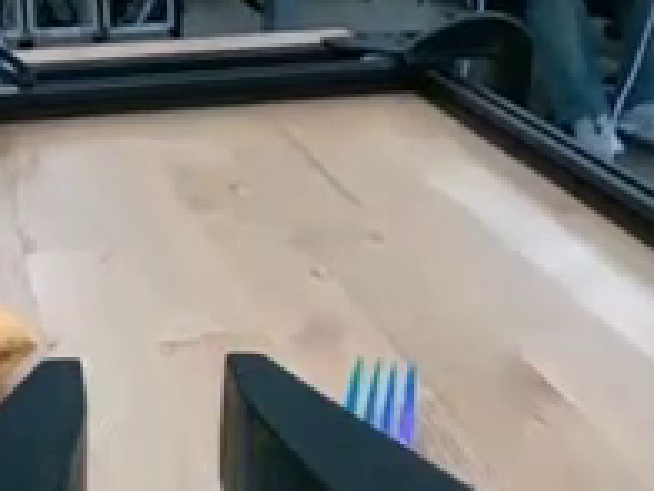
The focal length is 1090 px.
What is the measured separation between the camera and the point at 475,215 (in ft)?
1.972

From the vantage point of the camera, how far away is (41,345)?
443mm

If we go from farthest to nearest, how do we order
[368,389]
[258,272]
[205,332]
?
[258,272] > [205,332] > [368,389]

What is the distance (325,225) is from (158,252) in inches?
3.63

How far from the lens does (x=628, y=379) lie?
459 millimetres

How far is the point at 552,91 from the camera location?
3.190 meters

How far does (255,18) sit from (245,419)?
128.23 inches

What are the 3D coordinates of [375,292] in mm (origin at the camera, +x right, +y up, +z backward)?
(19, -21, -512)

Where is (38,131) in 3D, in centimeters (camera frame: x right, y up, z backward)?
(-19.0, 7.5, -69.3)

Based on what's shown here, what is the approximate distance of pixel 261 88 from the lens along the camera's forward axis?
0.762 m

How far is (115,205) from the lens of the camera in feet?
1.914

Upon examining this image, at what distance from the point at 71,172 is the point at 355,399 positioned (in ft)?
0.936

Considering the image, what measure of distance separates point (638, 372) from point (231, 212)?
22.1 centimetres

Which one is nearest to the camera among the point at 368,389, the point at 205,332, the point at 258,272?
the point at 368,389

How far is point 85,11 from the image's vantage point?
2.380 metres

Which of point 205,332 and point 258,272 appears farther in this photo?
point 258,272

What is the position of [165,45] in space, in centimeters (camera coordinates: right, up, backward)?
(-12.6, 15.6, -82.9)

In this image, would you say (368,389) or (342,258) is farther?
(342,258)

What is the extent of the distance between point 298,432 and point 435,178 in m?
0.562

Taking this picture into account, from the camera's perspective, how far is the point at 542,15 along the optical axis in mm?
3135

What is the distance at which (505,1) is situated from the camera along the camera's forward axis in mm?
3352

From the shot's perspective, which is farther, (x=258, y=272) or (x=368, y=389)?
(x=258, y=272)

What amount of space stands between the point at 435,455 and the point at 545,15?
112.93 inches
